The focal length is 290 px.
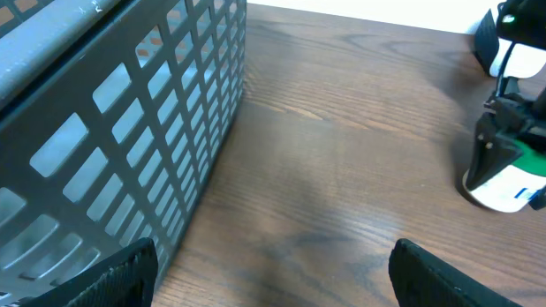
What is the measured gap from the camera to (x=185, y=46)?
0.643ft

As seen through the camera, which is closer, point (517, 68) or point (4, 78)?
point (4, 78)

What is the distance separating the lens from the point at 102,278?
0.229 ft

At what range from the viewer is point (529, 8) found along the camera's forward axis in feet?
0.881

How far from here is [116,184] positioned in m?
0.157

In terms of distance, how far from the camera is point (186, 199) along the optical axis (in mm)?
282

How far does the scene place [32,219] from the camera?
103 mm

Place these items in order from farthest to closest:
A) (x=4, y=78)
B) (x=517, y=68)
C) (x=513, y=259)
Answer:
(x=517, y=68)
(x=513, y=259)
(x=4, y=78)

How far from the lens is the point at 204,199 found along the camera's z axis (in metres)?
0.353

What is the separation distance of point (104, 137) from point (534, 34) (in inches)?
14.68

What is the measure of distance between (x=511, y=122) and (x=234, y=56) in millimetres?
289

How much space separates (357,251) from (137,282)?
0.916ft

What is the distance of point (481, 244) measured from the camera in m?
0.328

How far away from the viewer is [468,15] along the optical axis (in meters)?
0.589

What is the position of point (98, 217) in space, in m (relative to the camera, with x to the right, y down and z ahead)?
(-0.090, 0.033, 0.146)

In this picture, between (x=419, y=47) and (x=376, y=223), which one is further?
(x=419, y=47)

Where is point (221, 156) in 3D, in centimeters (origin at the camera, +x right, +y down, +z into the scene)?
(-7.1, 0.4, 39.4)

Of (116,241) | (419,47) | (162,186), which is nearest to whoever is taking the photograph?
(116,241)

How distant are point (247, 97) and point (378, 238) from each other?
11.25 inches

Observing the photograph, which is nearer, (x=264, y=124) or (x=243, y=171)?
(x=243, y=171)

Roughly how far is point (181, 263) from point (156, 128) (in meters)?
0.182

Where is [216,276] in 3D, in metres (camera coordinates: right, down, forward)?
(-0.060, 0.129, 0.299)

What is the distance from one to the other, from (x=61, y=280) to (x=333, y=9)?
696 millimetres
